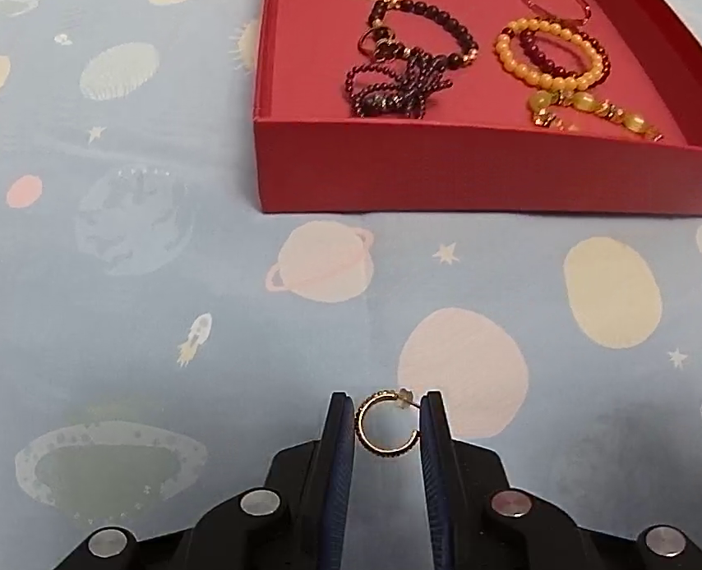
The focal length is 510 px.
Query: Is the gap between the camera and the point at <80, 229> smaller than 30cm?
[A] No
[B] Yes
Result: [B] Yes
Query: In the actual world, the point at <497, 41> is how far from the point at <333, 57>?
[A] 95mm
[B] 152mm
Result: [A] 95mm
